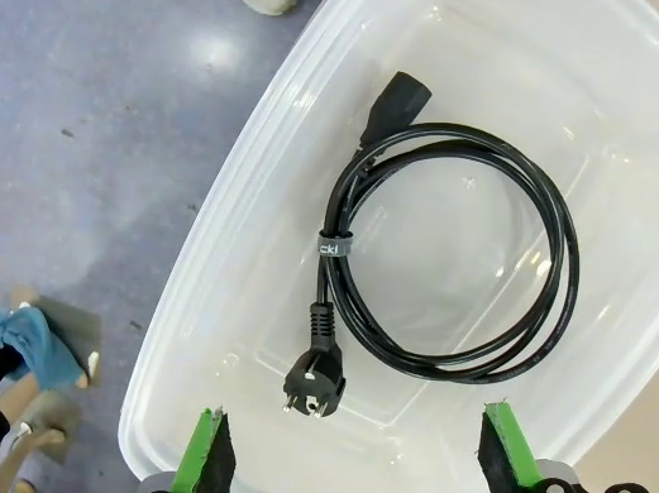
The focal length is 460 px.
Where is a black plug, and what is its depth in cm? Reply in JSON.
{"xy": [314, 381], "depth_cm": 26.5}
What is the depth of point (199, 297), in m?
0.207
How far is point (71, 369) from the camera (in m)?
1.270
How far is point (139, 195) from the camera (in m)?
1.140
